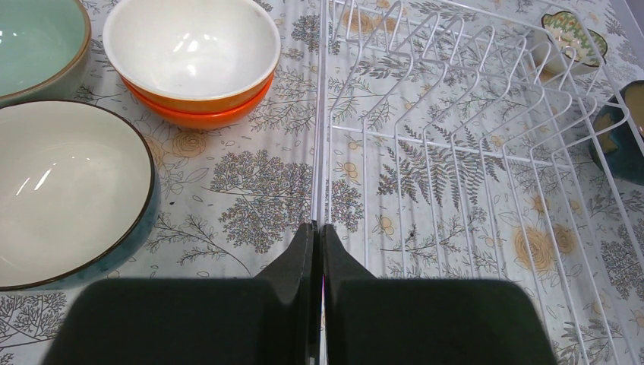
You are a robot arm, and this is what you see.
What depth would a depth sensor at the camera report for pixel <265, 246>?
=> 255 millimetres
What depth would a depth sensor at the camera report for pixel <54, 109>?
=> 197 millimetres
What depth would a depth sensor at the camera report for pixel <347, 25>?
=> 357 millimetres
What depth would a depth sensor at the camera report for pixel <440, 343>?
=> 30 millimetres
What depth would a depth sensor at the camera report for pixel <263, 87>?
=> 242 millimetres
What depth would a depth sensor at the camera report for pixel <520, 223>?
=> 324 millimetres
